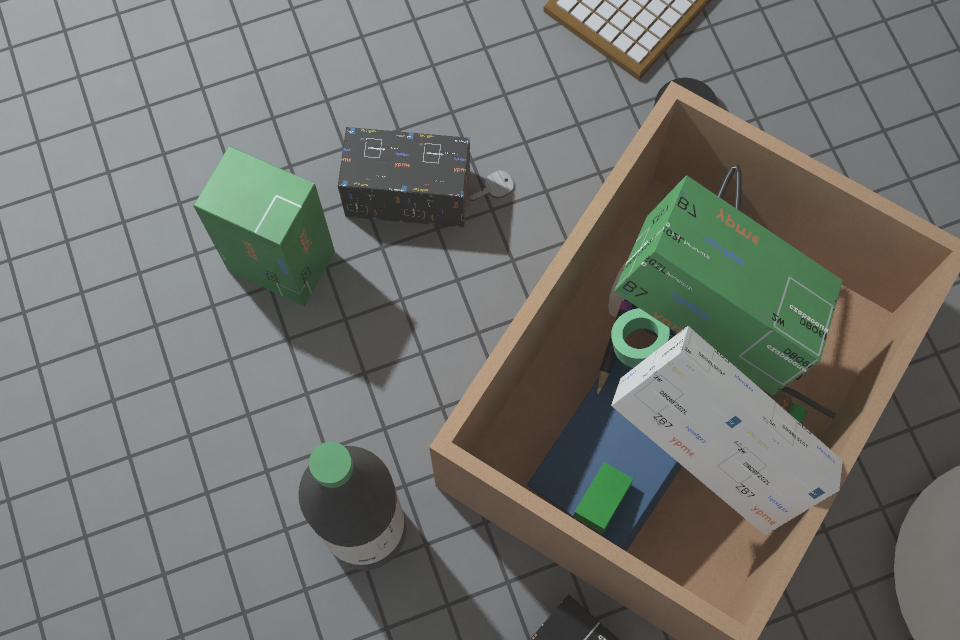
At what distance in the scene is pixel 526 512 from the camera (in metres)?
1.030

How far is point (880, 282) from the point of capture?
3.951 ft

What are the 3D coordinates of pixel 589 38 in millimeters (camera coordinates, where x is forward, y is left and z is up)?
(1329, -116, 298)

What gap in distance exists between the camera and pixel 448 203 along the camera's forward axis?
1220mm

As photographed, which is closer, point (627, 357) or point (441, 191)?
point (627, 357)

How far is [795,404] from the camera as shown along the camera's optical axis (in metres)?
1.164

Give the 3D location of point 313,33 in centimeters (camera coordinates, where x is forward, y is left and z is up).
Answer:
(134.5, 17.8, 30.6)

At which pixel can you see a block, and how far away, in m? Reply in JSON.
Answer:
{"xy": [603, 498], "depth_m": 1.097}

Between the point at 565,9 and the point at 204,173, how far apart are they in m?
0.417

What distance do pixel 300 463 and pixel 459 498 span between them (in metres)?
0.157

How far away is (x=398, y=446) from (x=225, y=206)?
282 millimetres

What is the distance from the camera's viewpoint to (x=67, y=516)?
3.876 feet

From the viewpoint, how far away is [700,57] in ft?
4.385

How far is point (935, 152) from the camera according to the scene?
51.25 inches

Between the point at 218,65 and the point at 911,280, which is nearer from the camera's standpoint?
the point at 911,280

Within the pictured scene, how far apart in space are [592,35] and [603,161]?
14.1 cm

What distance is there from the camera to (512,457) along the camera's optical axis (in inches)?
47.11
